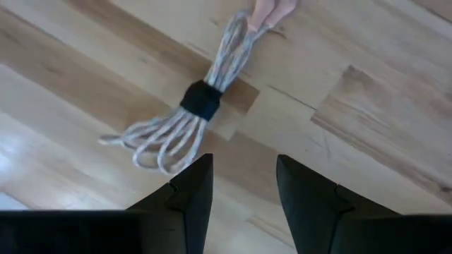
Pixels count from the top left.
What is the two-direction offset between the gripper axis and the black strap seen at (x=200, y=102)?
29 millimeters to the left and 19 millimeters up

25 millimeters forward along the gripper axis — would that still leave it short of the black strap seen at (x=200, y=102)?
Yes

